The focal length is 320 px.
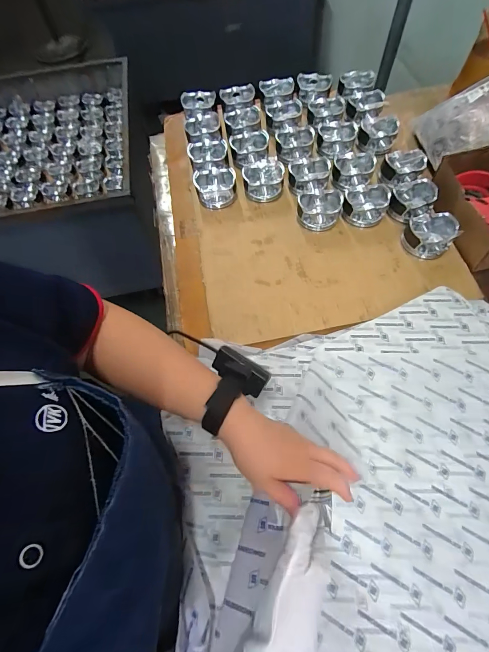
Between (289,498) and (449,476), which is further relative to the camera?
(449,476)

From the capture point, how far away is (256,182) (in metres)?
0.613

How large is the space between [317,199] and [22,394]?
0.551m

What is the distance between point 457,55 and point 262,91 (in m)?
0.937

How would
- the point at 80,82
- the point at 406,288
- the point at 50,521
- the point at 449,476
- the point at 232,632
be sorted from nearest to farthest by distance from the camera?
the point at 50,521
the point at 232,632
the point at 449,476
the point at 406,288
the point at 80,82

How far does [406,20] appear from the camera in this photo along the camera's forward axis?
1.064 metres

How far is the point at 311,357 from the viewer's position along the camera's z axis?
482mm

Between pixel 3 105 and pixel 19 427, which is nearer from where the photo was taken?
pixel 19 427

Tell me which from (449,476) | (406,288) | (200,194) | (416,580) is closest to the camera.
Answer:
(416,580)

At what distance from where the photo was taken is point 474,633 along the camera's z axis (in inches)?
13.62

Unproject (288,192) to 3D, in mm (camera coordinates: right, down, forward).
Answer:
(91, -275, 630)

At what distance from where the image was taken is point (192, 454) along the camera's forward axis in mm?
436

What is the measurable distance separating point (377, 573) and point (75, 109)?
1599 mm

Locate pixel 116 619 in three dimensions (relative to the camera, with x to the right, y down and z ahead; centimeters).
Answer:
(-7.7, 17.8, 20.7)

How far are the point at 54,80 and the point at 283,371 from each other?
148.8 centimetres

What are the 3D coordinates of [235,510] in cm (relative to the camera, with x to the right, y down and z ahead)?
(-1.0, 23.2, 41.4)

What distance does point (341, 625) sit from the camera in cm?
36.0

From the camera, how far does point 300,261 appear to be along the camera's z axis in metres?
0.569

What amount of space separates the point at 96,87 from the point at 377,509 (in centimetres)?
160.9

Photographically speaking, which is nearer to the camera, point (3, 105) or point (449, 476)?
point (449, 476)

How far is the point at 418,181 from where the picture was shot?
22.80 inches

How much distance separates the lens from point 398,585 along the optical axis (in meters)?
0.369

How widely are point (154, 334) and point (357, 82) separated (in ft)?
2.627
